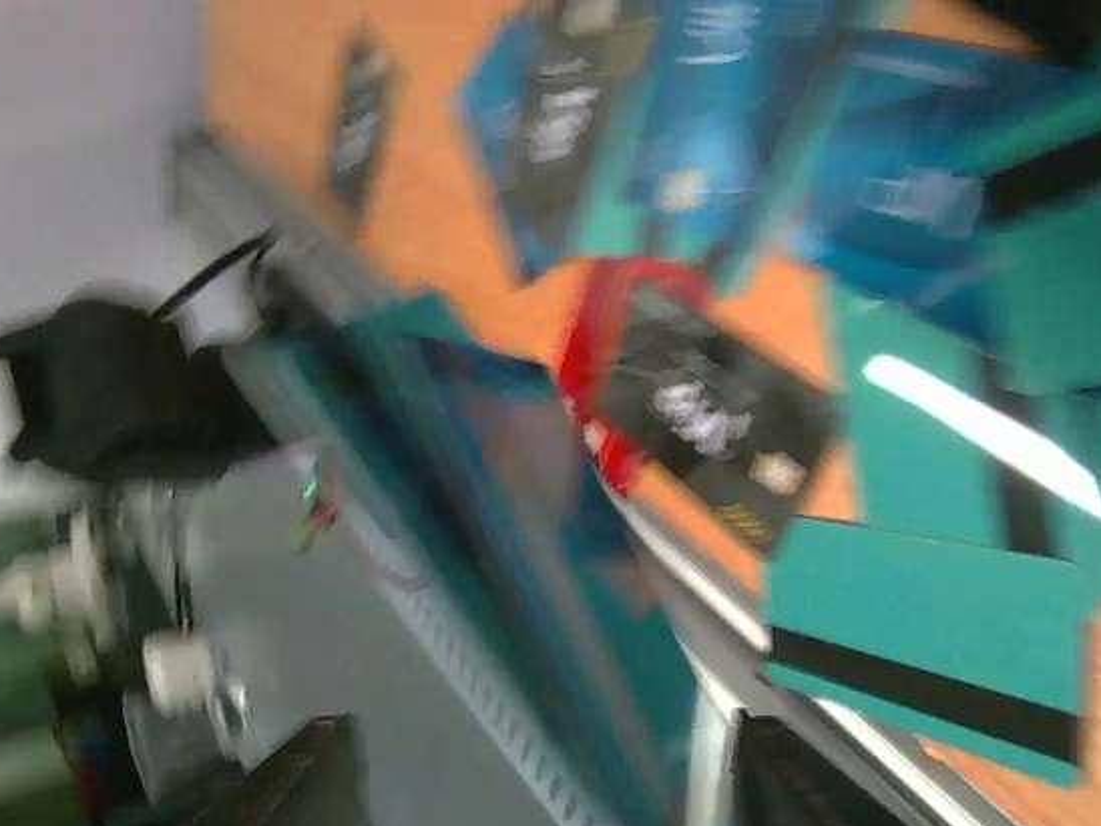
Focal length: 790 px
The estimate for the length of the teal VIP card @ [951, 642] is 8.2 cm.
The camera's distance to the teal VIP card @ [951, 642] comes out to 19.1 cm.
